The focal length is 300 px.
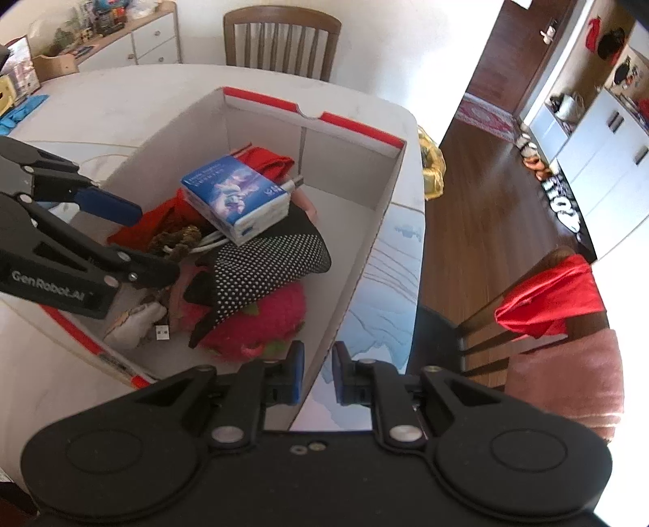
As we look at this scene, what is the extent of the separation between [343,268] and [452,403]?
0.246 m

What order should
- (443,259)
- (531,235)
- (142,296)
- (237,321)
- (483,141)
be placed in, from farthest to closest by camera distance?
1. (483,141)
2. (531,235)
3. (443,259)
4. (142,296)
5. (237,321)

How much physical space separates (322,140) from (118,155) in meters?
0.317

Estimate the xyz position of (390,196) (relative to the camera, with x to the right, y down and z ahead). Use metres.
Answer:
(0.053, -0.061, 0.217)

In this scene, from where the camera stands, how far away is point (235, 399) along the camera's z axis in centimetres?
6.9

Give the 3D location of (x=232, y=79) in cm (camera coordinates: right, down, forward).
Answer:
(-16.9, -38.6, 47.6)

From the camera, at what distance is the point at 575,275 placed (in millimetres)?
344

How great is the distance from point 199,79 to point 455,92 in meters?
1.038

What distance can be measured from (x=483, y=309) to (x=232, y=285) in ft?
1.916

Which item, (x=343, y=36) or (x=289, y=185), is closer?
(x=289, y=185)

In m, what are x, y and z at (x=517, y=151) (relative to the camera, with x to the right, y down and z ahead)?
(1.658, -1.060, 1.956)

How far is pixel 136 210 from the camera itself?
7.79 inches

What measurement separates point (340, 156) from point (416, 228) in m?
0.127

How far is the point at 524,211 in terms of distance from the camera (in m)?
1.575

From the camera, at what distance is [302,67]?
99.1 cm

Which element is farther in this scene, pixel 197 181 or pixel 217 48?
pixel 217 48

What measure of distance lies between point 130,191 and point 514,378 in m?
0.589

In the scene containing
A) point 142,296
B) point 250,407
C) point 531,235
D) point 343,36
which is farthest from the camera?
point 531,235

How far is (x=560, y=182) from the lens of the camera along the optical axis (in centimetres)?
167.8

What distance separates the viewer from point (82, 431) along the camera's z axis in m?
0.044

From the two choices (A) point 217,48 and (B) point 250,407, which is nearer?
(B) point 250,407

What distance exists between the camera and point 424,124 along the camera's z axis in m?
1.184

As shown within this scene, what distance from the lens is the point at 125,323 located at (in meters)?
0.196
